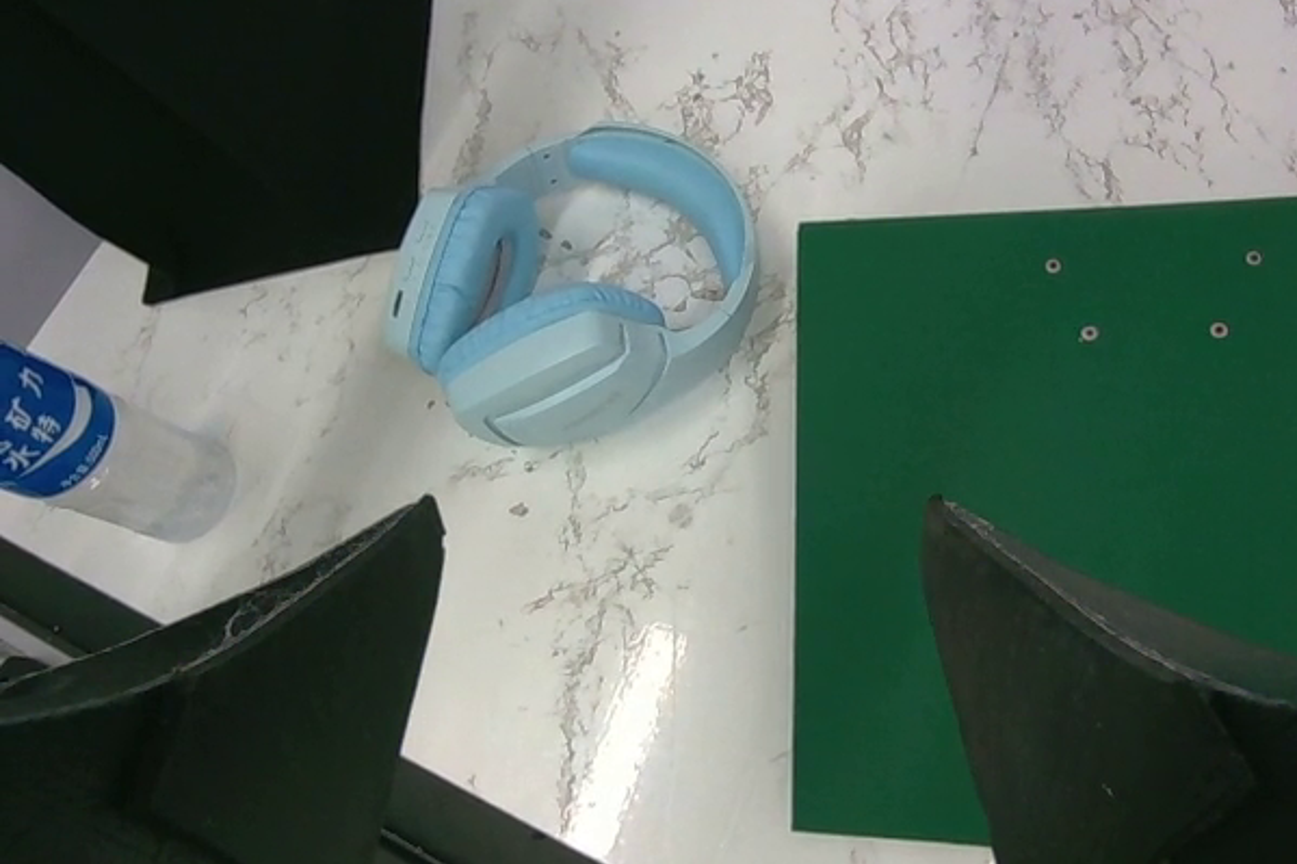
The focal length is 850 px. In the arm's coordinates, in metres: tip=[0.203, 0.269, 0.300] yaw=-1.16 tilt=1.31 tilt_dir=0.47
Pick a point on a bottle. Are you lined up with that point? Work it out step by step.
Bottle: pixel (83, 449)
Spot straight below the gripper: (819, 691)
Error right in the picture ≈ -0.350 m
Error up in the picture ≈ 0.118 m
Picture right, in the arm's axes = (cos(yaw), sin(yaw)) = (cos(-1.16), sin(-1.16)) = (0.399, -0.917)
Picture up, in the arm's axes = (-sin(yaw), cos(yaw)) = (0.917, 0.399)
Move = error right × picture right + error up × picture up = -0.350 × (0.399, -0.917) + 0.118 × (0.917, 0.399) = (-0.031, 0.368) m
Target = tip + move = (0.203, 0.269) + (-0.031, 0.368) = (0.172, 0.637) m
Distance to move = √((-0.031)² + 0.368²) = 0.369 m
Lined up (within 0.02 m)? 0.369 ≥ 0.02, so no
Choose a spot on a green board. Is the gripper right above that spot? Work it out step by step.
Green board: pixel (1148, 388)
Spot straight below the gripper: (819, 691)
Error right in the picture ≈ 0.157 m
Error up in the picture ≈ 0.117 m
Picture right, in the arm's axes = (cos(yaw), sin(yaw)) = (cos(-1.16), sin(-1.16)) = (0.399, -0.917)
Picture up, in the arm's axes = (-sin(yaw), cos(yaw)) = (0.917, 0.399)
Move = error right × picture right + error up × picture up = 0.157 × (0.399, -0.917) + 0.117 × (0.917, 0.399) = (0.170, -0.097) m
Target = tip + move = (0.203, 0.269) + (0.170, -0.097) = (0.373, 0.172) m
Distance to move = √(0.170² + (-0.097)²) = 0.196 m
Lined up (within 0.02 m)? 0.196 ≥ 0.02, so no
